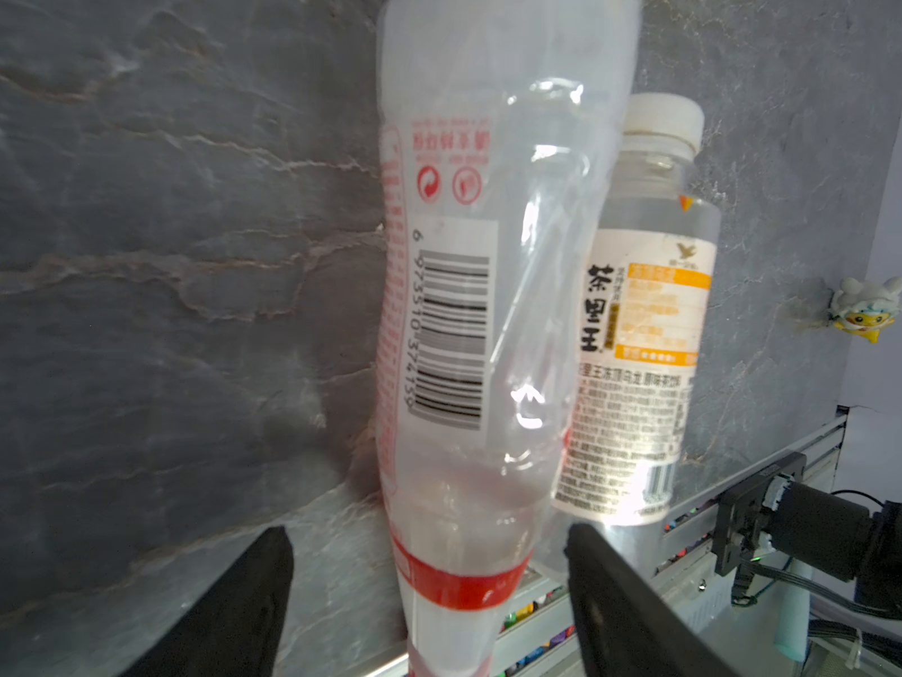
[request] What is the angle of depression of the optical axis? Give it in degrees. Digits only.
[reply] 52
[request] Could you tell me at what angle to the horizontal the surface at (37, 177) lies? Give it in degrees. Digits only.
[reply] 0
